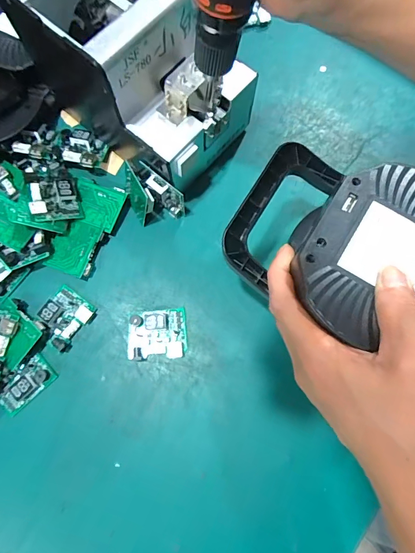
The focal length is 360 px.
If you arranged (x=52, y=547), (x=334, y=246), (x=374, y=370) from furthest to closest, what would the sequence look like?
1. (x=52, y=547)
2. (x=334, y=246)
3. (x=374, y=370)

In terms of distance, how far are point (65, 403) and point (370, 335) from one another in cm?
28.4

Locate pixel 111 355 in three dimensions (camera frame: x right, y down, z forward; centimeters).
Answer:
(-9.5, 7.9, 35.2)

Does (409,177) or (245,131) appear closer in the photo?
(409,177)

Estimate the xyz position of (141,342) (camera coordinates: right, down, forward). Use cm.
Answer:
(-6.4, 6.4, 34.5)

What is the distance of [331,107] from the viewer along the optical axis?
1.354 ft

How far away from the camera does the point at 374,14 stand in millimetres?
201

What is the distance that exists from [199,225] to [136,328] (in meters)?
0.124

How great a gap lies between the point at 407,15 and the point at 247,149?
21.1 centimetres

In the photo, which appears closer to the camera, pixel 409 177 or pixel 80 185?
pixel 409 177

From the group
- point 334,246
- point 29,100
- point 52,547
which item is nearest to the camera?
point 334,246

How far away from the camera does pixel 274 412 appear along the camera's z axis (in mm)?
339

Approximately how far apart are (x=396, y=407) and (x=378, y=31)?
217 millimetres

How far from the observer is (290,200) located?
38.0cm

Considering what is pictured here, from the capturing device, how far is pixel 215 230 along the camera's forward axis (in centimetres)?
37.3

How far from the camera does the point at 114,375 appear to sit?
34.9 centimetres

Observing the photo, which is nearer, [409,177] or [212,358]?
[409,177]

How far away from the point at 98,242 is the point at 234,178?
0.162 metres

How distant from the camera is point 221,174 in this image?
1.304 feet

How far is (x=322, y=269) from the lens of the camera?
23.2 centimetres

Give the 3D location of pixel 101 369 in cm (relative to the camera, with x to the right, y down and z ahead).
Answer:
(-10.5, 9.1, 35.1)

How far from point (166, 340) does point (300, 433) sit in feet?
0.502

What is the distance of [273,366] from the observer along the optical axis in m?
0.349
